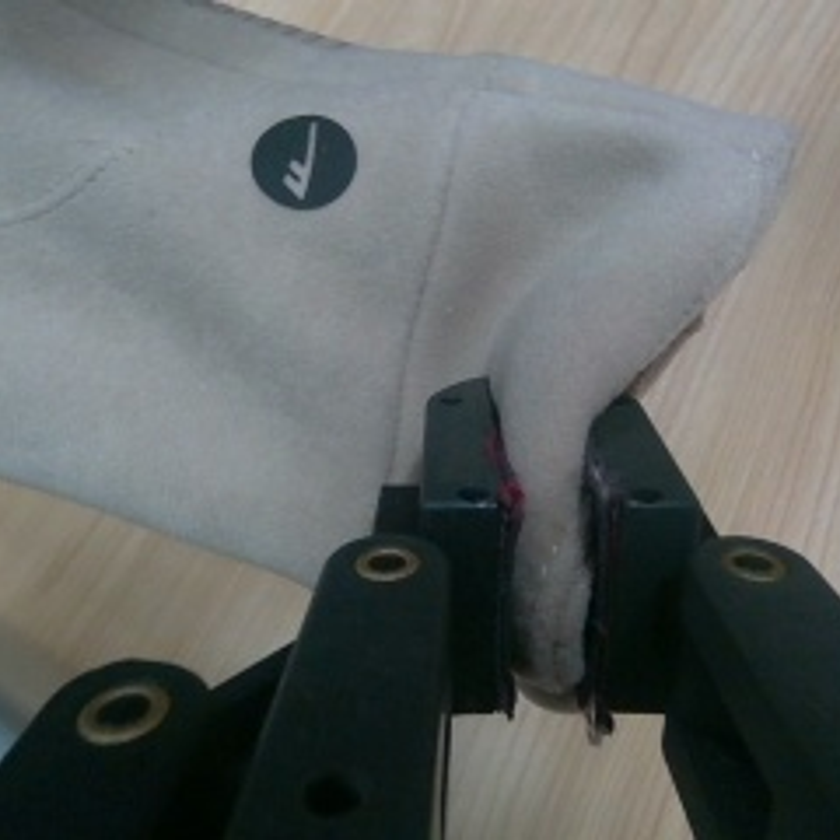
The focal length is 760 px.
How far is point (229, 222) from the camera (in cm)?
12.2
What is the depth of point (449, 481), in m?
0.078
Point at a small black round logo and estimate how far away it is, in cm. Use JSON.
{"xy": [313, 183], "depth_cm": 12.5}
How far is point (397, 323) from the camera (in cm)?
11.6
